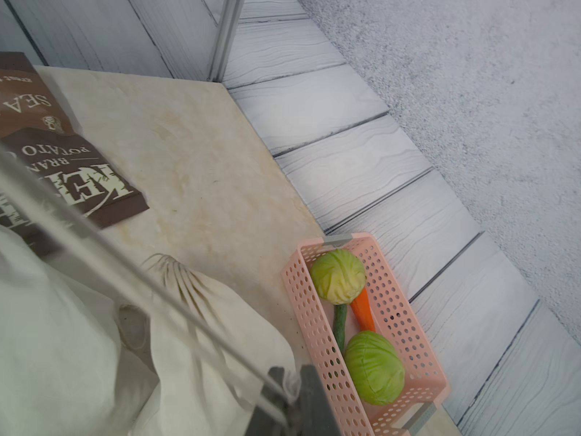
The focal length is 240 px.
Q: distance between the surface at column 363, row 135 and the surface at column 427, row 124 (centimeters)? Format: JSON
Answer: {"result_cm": 11.8}
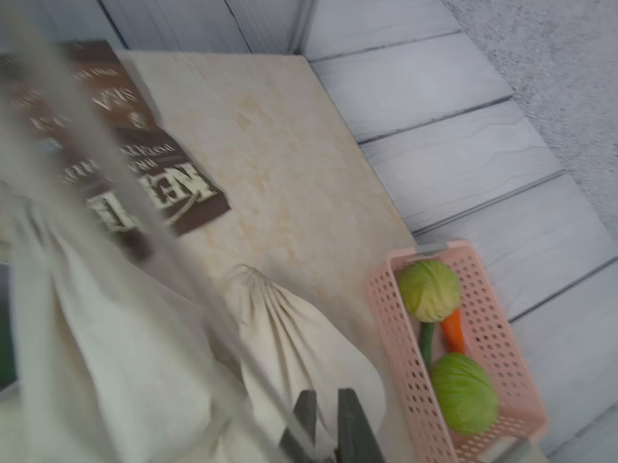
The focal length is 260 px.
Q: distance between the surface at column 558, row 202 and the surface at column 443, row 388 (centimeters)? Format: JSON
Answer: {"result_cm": 30.5}
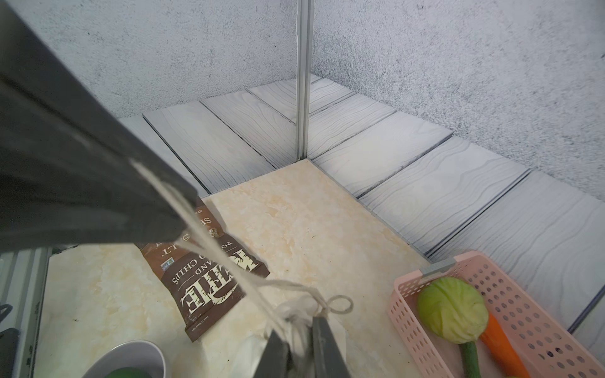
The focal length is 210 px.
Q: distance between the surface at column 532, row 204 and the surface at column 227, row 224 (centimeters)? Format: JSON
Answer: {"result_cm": 60.7}
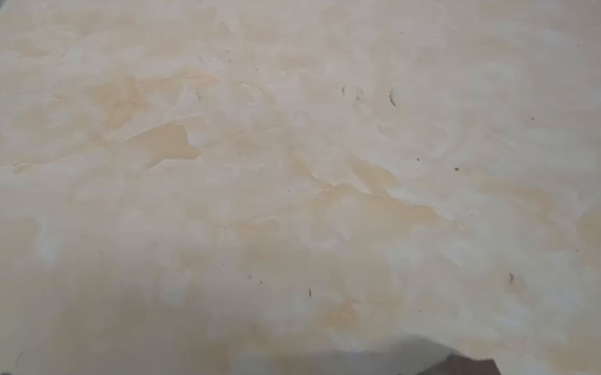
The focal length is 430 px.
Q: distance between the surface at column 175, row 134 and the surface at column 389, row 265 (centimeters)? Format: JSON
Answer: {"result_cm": 11.9}
